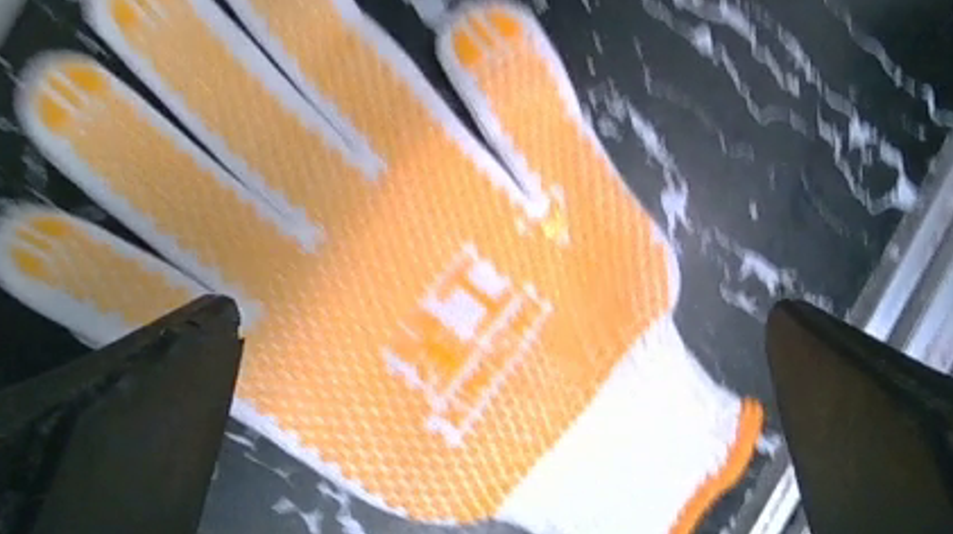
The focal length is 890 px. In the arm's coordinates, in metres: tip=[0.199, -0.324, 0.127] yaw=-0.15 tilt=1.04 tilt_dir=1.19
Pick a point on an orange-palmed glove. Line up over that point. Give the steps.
Orange-palmed glove: at (465, 351)
Where the gripper would land: (372, 320)
Error right in the picture ~ 0.027 m
Error up in the picture ~ -0.008 m
Picture right, in the arm's axes = (cos(yaw), sin(yaw)) = (cos(-0.15), sin(-0.15)) = (0.989, -0.149)
Picture up, in the arm's axes = (-sin(yaw), cos(yaw)) = (0.149, 0.989)
Move = error right * picture right + error up * picture up = 0.027 * (0.989, -0.149) + (-0.008) * (0.149, 0.989) = (0.026, -0.012) m
Goal = tip + move = (0.199, -0.324) + (0.026, -0.012) = (0.225, -0.336) m
Distance to move = sqrt(0.026**2 + (-0.012)**2) = 0.029 m
Lined up before moving (within 0.02 m)? 0.029 >= 0.02, so no
